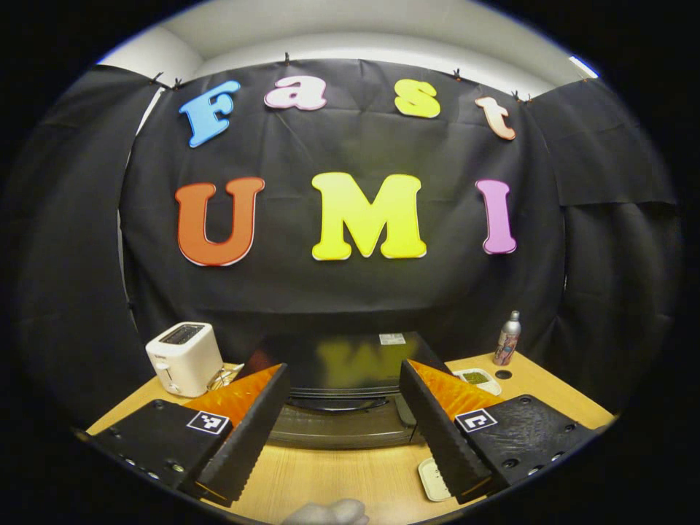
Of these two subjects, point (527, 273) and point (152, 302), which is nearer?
point (152, 302)

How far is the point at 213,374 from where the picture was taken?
449 millimetres

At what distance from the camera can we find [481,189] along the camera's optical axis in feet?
2.170

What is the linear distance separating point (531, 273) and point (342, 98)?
3.261 ft

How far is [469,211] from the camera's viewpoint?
66.2cm

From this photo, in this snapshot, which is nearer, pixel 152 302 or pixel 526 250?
pixel 152 302

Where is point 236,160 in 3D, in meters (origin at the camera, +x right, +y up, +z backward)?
(-0.359, 0.374, -0.614)

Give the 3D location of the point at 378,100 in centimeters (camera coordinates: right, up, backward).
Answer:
(10.5, 65.7, -64.0)

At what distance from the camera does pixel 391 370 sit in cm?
28.9

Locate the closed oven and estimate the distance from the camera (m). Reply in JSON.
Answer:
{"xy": [345, 391], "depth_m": 0.241}

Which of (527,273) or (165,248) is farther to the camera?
(527,273)

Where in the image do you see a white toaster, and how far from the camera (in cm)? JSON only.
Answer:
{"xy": [184, 356], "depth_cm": 34.2}

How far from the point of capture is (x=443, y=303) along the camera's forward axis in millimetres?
653

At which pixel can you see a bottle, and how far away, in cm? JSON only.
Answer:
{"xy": [507, 337], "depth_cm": 47.8}

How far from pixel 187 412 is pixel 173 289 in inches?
27.59

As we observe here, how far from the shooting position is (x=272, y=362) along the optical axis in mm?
307

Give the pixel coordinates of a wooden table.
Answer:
(348, 474)

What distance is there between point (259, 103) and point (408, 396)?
3.141 feet

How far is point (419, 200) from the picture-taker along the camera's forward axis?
670 mm

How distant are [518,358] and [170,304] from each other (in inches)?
42.47

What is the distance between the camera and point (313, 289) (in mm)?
619
